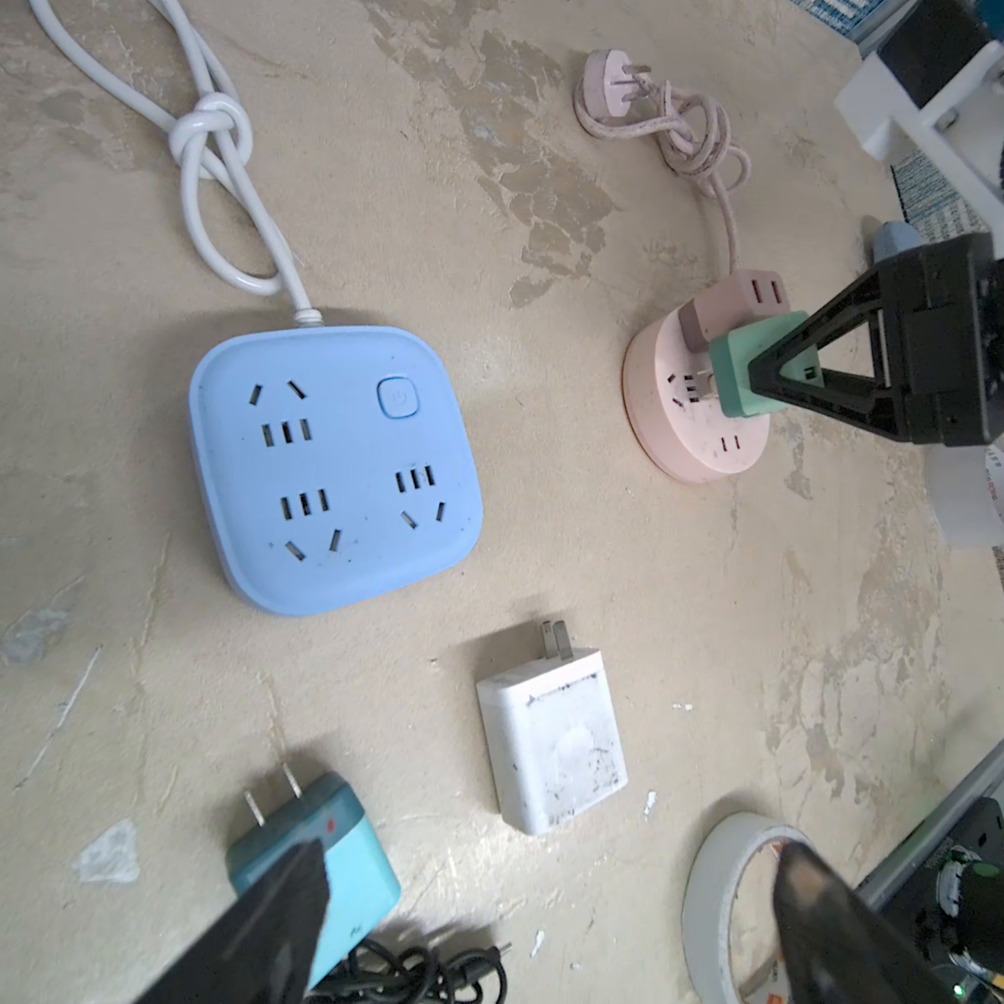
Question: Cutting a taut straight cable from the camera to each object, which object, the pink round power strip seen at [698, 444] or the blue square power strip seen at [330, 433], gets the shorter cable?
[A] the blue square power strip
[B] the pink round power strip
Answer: [A]

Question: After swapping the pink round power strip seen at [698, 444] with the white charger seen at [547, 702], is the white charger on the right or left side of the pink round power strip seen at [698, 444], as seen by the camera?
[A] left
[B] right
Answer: [B]

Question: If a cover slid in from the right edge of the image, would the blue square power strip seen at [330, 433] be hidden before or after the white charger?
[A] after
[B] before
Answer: [A]

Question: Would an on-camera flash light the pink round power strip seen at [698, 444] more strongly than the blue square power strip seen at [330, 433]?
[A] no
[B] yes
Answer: [A]

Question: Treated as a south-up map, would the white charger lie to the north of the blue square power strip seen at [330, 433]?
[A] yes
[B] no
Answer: [A]

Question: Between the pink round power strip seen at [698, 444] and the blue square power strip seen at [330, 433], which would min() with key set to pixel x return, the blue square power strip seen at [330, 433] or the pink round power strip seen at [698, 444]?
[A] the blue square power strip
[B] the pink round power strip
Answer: [A]

